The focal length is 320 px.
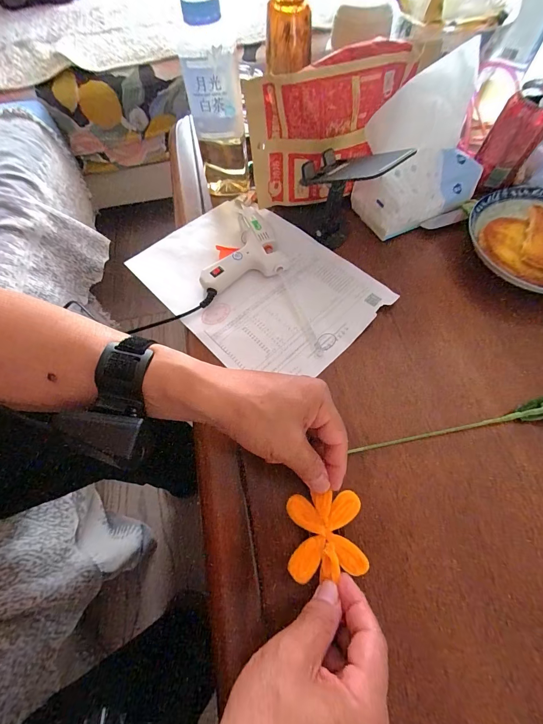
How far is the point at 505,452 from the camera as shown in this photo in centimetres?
30.5

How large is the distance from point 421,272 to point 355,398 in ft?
0.636

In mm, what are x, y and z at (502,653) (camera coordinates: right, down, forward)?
(173, 218, 237)

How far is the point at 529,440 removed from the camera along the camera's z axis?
0.308 m

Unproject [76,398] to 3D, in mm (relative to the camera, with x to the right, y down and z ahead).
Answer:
(-155, 29, 252)

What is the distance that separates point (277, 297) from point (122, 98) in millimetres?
799

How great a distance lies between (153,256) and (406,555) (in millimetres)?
445

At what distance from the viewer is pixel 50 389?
0.249 meters

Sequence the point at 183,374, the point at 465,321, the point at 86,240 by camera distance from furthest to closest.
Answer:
the point at 86,240, the point at 465,321, the point at 183,374

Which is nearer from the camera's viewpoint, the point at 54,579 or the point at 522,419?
the point at 522,419

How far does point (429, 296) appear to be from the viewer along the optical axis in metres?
0.386

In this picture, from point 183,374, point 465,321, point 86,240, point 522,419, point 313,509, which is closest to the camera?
point 183,374

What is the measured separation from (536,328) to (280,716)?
42.5 centimetres

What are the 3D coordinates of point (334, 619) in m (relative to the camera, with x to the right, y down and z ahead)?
(0.045, 0.181, 0.223)

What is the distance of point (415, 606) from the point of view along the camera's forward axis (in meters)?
0.253

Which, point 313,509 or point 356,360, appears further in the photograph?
point 356,360

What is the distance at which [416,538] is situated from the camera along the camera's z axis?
274mm

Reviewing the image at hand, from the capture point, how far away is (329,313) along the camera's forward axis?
1.248 ft

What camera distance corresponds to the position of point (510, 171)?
1.431 ft

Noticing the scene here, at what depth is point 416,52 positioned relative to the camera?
0.381 metres

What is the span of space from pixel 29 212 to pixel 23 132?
0.238 meters

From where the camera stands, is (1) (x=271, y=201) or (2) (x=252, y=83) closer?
(2) (x=252, y=83)

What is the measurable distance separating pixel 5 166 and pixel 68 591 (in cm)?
72.1
